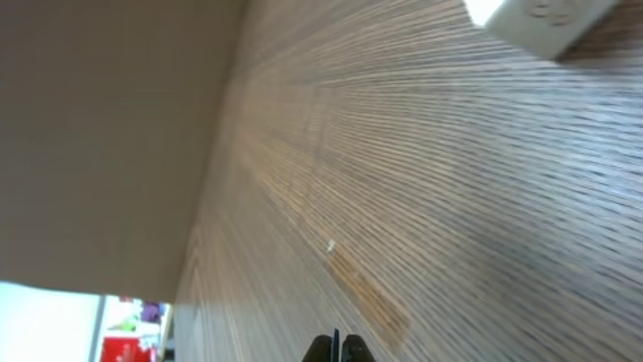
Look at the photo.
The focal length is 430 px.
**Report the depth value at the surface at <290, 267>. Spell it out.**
Twelve inches

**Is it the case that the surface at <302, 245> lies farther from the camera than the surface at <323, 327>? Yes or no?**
Yes

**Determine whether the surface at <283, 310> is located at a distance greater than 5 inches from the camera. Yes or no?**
Yes

